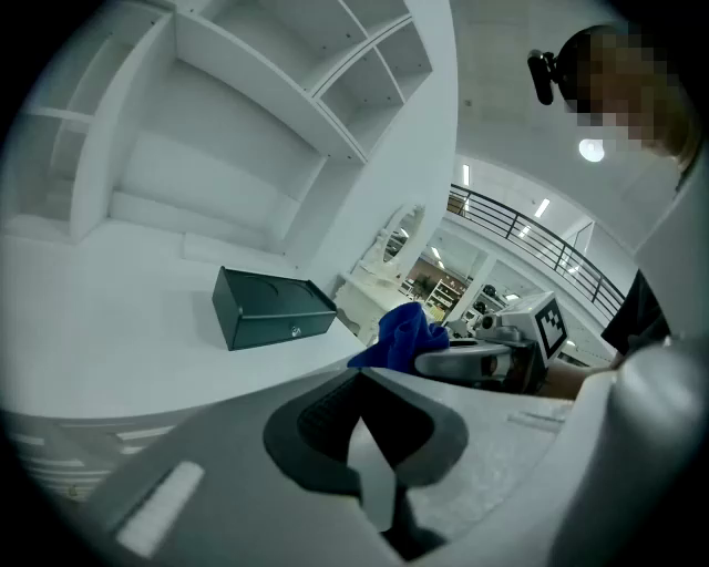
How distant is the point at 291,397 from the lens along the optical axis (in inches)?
2.70

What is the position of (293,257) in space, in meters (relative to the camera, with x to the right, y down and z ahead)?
(-0.268, -0.118, 0.687)

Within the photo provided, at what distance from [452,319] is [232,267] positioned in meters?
3.611

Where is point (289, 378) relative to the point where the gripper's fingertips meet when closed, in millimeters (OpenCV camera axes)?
(-122, 108, 147)

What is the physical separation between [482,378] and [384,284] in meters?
1.313

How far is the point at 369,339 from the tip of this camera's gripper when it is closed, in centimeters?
98.5

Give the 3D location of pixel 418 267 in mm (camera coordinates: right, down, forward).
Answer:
(2021, -564, 5191)

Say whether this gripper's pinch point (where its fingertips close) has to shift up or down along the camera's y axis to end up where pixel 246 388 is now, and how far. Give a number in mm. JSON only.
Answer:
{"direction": "down", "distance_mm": 98}

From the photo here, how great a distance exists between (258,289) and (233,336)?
0.368 feet

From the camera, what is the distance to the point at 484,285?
2951 millimetres

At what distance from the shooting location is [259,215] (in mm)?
610

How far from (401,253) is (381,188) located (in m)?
0.786

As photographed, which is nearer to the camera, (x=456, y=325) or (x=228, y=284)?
(x=228, y=284)

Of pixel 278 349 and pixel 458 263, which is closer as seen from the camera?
pixel 278 349

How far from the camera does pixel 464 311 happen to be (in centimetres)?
300.2

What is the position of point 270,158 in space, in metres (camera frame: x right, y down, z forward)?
(-0.322, -0.481, 0.509)

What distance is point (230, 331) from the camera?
0.741 feet

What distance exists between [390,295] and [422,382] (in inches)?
52.20

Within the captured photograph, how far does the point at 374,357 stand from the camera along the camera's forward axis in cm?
17.2

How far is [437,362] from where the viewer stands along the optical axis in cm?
14.2

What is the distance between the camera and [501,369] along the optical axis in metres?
0.119

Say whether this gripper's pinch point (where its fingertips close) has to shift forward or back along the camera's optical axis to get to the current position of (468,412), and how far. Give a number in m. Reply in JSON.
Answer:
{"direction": "back", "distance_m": 0.066}

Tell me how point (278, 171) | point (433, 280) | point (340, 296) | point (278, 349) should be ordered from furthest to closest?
point (433, 280)
point (340, 296)
point (278, 171)
point (278, 349)

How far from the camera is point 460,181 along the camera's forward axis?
3690 mm

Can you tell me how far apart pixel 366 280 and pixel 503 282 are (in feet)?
12.436

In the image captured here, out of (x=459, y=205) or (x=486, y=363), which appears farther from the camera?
(x=459, y=205)

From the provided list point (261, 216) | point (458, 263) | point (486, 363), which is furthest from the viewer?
point (458, 263)
